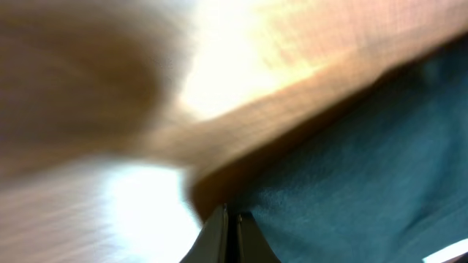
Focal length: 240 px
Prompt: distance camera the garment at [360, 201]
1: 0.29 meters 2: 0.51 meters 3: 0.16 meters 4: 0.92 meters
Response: 3

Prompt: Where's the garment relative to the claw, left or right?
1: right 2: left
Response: 1

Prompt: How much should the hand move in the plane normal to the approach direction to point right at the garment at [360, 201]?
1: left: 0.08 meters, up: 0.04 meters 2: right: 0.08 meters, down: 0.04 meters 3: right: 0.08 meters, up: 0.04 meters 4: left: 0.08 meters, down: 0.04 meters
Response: 2

